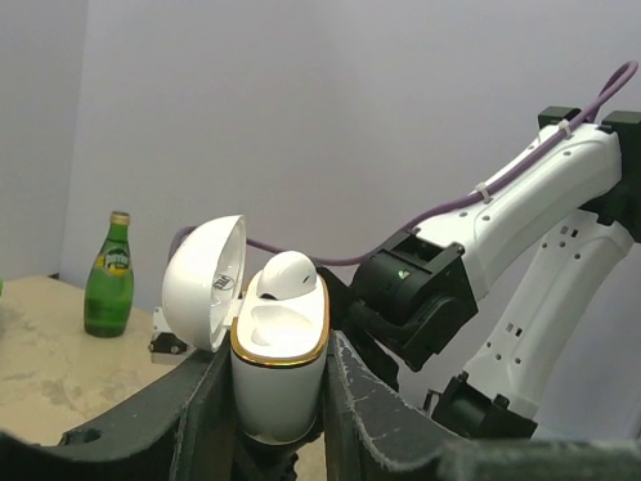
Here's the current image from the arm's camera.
> Quick one: depth of the green bottle @ (110, 277)? Answer in cm. Answer in JSON.
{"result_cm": 71.0}
> Quick one: depth of the lid @ (204, 286)? Answer in cm. Answer in JSON.
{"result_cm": 10.9}
> Quick one: depth of the case @ (276, 387)? Answer in cm. Answer in JSON.
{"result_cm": 10.7}
